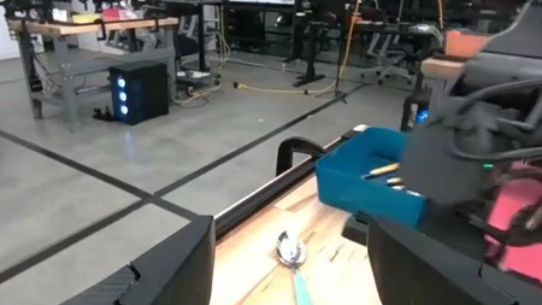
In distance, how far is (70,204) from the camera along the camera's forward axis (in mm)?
2155

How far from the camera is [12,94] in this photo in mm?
4148

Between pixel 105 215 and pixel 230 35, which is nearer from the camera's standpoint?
pixel 105 215

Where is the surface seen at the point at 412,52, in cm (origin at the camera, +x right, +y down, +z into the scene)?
(175.1, -123.7, 493.8)

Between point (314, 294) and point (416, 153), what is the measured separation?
9.12 inches

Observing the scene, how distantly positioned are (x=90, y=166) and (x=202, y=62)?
2.45 metres

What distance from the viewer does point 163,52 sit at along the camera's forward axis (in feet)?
11.71

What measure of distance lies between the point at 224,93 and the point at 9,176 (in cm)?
243.2

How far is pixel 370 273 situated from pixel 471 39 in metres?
1.82

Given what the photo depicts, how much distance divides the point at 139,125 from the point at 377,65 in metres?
3.25

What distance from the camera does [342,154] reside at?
2.346 ft

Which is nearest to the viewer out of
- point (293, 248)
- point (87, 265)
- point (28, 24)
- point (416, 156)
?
point (416, 156)

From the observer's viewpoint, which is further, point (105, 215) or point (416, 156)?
point (105, 215)

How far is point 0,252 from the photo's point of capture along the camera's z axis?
5.757 ft

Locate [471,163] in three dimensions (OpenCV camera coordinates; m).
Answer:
(0.138, 0.008, 0.274)

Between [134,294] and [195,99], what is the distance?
417.5 centimetres

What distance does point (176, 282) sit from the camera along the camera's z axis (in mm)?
71

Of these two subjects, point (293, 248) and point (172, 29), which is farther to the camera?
point (172, 29)

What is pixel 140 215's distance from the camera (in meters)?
2.08

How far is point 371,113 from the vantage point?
3.81m

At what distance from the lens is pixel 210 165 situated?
267.6 centimetres

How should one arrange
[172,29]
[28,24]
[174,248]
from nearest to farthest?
1. [174,248]
2. [28,24]
3. [172,29]

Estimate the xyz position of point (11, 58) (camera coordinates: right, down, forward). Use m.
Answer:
(-3.798, -1.374, 5.553)
